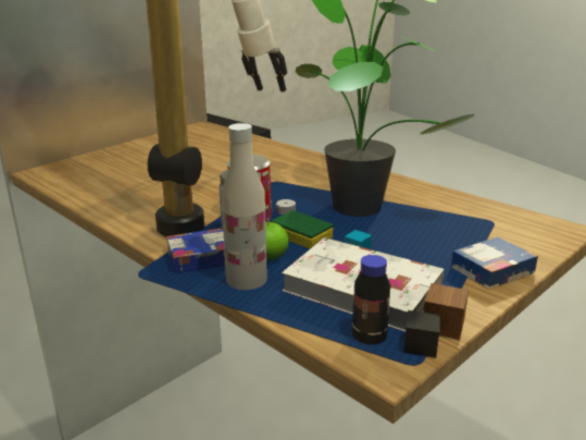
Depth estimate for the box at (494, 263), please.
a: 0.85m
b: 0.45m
a

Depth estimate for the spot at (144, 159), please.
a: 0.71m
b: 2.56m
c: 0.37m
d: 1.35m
d

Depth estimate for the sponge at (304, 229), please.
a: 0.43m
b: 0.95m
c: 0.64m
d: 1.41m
b

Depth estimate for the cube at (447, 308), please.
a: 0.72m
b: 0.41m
a

